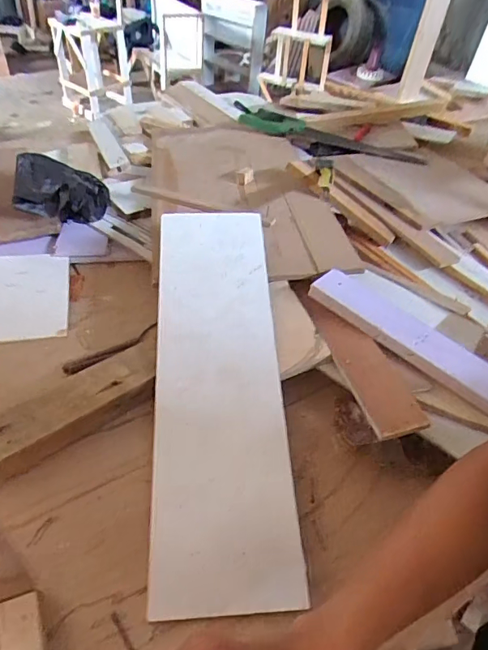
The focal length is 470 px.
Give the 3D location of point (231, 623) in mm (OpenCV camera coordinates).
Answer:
(-11, 270, 428)

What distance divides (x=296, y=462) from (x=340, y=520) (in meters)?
0.08

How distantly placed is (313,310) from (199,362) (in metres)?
0.18

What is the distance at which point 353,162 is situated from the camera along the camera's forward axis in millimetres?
1066

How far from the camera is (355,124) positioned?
4.101 ft

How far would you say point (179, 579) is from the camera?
0.44m

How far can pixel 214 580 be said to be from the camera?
1.460ft

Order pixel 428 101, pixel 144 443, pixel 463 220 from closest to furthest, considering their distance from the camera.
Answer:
pixel 144 443, pixel 463 220, pixel 428 101

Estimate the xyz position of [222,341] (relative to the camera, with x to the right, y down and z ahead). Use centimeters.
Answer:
(-2.7, 2.1, 59.9)

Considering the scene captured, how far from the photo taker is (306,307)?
657 mm

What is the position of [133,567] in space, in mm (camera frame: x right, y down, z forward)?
(-108, 237, 462)

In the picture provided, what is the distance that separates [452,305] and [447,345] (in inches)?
5.59

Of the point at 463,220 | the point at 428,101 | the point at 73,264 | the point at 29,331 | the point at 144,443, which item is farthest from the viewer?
the point at 428,101

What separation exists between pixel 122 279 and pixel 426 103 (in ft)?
4.18

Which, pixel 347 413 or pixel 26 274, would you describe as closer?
pixel 347 413

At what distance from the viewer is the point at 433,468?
0.54 metres

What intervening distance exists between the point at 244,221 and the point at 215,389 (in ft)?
0.92

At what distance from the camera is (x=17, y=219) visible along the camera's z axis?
0.75m

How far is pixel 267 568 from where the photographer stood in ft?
1.49

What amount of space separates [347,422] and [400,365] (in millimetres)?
97

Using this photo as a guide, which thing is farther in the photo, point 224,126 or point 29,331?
point 224,126

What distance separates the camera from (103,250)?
0.79 m

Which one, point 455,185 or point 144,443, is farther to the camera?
point 455,185
